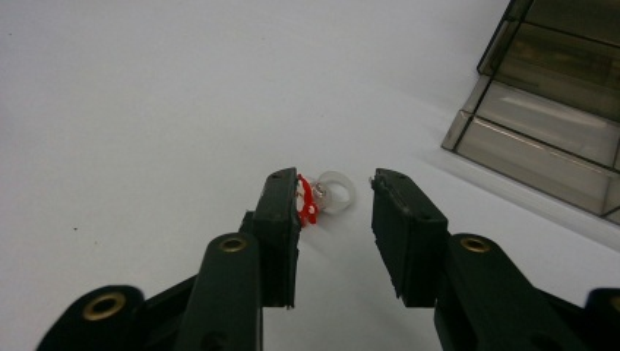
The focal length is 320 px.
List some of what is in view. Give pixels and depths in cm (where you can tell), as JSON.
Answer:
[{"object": "clear ring", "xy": [337, 192]}, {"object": "charm", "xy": [309, 202], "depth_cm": 13.8}]

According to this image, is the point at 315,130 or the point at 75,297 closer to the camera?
the point at 75,297

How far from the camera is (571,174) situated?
0.160 m

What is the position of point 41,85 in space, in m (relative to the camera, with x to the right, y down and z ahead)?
(-0.185, -0.062, 0.218)

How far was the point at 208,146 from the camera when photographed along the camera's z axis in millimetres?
182

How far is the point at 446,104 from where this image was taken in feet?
0.632

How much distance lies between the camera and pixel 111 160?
0.179m

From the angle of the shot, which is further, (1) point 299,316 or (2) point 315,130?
(2) point 315,130

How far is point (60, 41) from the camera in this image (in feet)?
0.804

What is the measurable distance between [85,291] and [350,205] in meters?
0.126

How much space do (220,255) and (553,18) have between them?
20.0cm

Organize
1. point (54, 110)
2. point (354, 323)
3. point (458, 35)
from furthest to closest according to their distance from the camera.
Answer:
point (458, 35), point (54, 110), point (354, 323)

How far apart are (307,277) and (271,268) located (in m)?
0.068

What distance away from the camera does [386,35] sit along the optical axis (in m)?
0.232

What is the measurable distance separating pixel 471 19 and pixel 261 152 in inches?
7.62

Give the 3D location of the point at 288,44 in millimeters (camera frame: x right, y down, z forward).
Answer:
(-15, -95, 231)

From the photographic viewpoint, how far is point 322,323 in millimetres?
129

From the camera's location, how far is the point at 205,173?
0.564 ft
